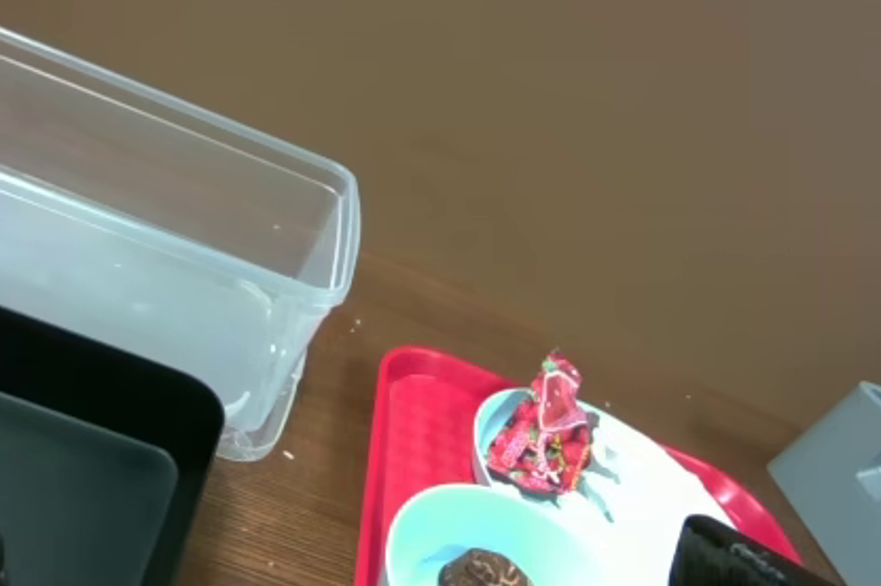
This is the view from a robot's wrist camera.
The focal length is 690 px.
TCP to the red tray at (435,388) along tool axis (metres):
0.328
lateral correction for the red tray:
right
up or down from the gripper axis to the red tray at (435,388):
down
